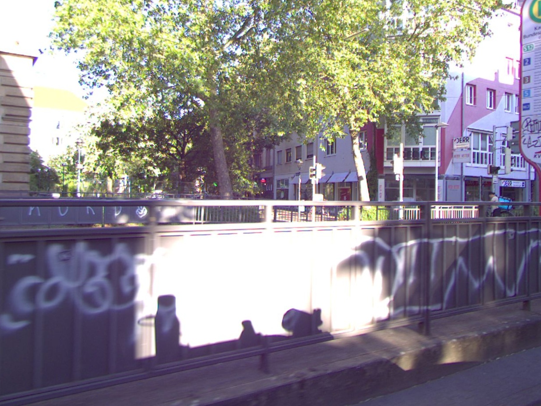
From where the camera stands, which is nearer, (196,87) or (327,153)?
(196,87)

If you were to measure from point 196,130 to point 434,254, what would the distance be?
27.0m

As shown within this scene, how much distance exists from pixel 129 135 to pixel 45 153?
171 ft

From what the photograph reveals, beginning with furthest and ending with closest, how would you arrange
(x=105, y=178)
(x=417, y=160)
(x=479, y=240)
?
(x=105, y=178), (x=417, y=160), (x=479, y=240)

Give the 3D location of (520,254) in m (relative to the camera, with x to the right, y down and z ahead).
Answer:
(2.28, 0.44, 4.13)

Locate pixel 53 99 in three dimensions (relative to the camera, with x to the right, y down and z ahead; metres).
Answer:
(-39.77, -18.20, 76.84)

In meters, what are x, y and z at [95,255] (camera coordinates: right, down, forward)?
(-3.44, 0.98, 8.42)

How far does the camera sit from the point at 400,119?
30.2 m

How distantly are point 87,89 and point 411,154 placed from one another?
68.5 ft

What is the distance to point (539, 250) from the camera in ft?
14.2

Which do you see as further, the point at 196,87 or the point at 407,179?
the point at 407,179

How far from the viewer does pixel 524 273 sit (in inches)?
164

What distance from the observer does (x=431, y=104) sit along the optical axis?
2519 centimetres

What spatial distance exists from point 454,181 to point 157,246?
86.8ft

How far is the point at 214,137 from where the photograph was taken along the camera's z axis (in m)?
20.4

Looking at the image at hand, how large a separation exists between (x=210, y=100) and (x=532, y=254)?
17.6 meters

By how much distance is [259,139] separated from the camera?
1780 inches

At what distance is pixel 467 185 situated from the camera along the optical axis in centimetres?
3740

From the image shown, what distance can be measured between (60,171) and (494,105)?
6541 centimetres

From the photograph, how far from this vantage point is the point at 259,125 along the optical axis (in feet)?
147

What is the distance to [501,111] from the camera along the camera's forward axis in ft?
113

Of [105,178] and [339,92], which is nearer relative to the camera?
[339,92]

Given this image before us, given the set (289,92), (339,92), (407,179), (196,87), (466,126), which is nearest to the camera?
(196,87)
